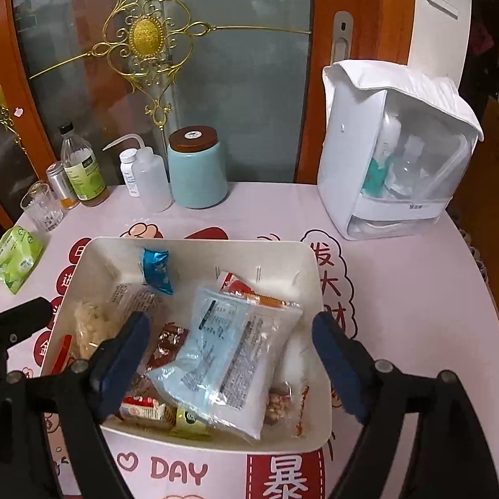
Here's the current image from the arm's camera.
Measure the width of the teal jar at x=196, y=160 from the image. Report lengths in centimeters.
10.0 cm
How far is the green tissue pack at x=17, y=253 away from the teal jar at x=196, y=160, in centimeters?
40.4 cm
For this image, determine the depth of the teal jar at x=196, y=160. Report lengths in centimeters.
39.6 cm
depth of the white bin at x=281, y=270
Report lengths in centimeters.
34.6 cm
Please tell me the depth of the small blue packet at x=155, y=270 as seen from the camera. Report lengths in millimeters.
329 mm
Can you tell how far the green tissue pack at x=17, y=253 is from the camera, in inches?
14.7 in
